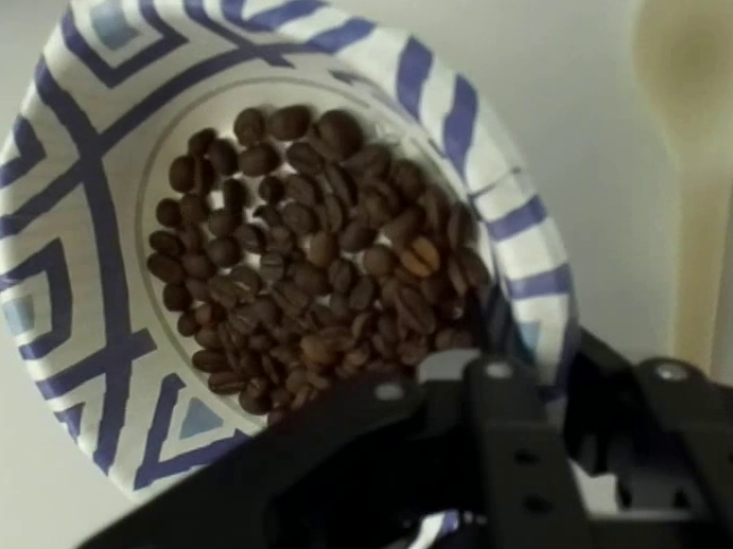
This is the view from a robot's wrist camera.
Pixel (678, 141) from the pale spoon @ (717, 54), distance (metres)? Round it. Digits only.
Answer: 0.02
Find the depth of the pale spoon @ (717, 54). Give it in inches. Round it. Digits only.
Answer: 7
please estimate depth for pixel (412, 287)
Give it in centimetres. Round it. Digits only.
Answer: 19
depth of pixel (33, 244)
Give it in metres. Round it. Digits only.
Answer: 0.19
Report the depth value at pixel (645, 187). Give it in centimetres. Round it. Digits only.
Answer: 20
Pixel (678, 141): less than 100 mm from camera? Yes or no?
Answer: no
